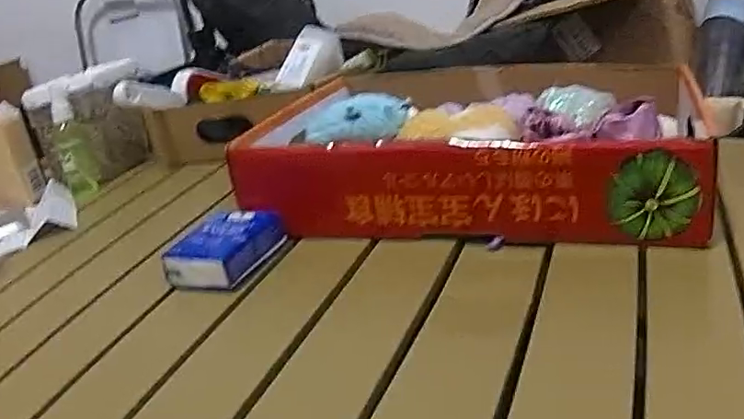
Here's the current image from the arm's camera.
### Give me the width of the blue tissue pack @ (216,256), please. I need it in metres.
Around 0.080m.

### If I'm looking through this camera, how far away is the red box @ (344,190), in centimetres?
Around 44.8cm.

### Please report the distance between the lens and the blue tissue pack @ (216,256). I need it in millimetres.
Around 424mm.

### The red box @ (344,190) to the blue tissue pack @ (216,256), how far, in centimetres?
Around 9.5cm.

